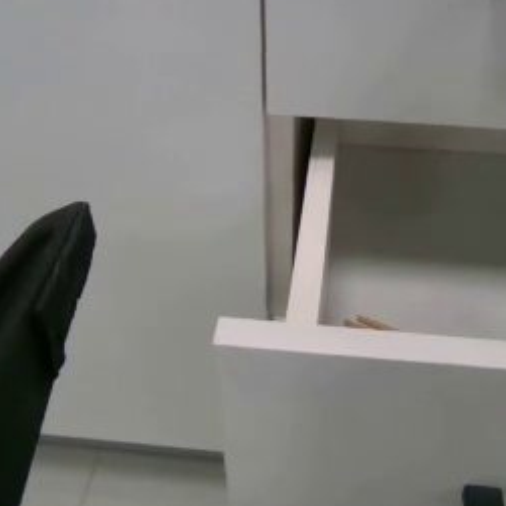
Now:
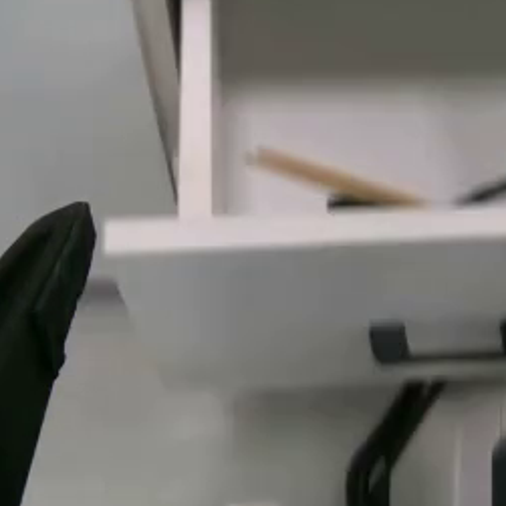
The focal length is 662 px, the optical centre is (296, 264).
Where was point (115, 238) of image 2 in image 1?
[221, 332]
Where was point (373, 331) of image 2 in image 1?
[467, 491]
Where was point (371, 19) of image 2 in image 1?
[473, 215]
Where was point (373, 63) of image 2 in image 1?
[474, 252]
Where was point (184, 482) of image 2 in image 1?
out of view
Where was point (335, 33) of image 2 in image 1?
[438, 224]
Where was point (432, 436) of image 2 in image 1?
out of view
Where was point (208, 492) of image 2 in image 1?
out of view
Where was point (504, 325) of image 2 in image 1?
out of view
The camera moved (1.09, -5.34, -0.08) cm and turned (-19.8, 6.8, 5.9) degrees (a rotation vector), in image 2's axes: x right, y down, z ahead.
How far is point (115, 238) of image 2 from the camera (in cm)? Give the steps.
Same point in image 1: (221, 332)
Lens distortion: small
Without the rotation = (221, 332) rotated by (19.8, -6.8, -5.9) degrees = (132, 111)
Parallax in y = 111 - 238 = -127 px
Pixels from centre = 111 - 264 = -153 px
Depth = (focal length × move down - pixels from centre × move ahead) / parallax = (662 × (-5.34) - (-153) × (-0.08)) / (-127) = (-3535.08 - 12.24) / (-127) = -3547.32 / (-127) = 27.9 cm
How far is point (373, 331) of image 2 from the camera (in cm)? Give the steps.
Same point in image 1: (467, 491)
Lens distortion: small
Without the rotation = (467, 491) rotated by (19.8, -6.8, -5.9) degrees = (388, 238)
Parallax in y = 238 - 331 = -93 px
Pixels from centre = 238 - 264 = -26 px
Depth = (focal length × move down - pixels from centre × move ahead) / parallax = (662 × (-5.34) - (-26) × (-0.08)) / (-93) = (-3535.08 - 2.08) / (-93) = -3537.16 / (-93) = 38.0 cm
